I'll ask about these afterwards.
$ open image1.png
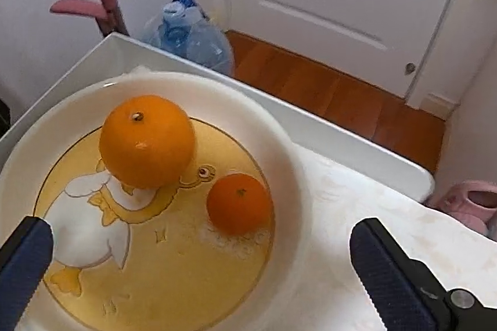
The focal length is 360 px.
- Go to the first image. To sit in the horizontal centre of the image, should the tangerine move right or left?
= right
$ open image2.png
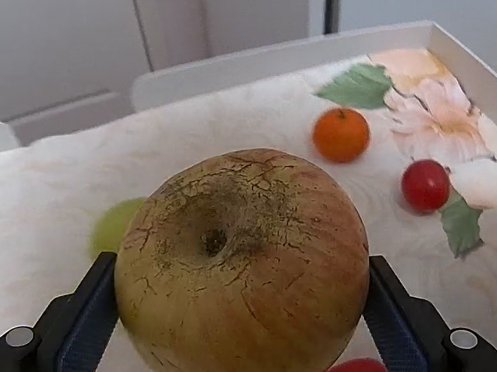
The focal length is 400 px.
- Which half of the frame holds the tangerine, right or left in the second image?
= right
